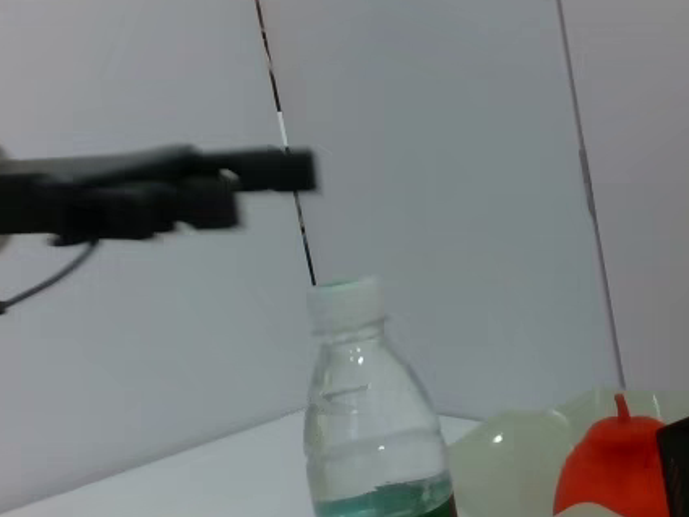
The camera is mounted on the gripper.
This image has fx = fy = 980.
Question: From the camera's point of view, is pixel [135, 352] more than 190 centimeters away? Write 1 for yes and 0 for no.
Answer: 0

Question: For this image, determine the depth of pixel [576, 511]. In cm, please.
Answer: 43.2

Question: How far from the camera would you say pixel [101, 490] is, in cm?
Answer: 85.2

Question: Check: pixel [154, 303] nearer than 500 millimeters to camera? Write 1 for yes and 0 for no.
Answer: 0

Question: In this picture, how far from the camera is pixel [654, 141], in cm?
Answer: 62.3

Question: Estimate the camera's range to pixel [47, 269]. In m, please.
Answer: 0.872

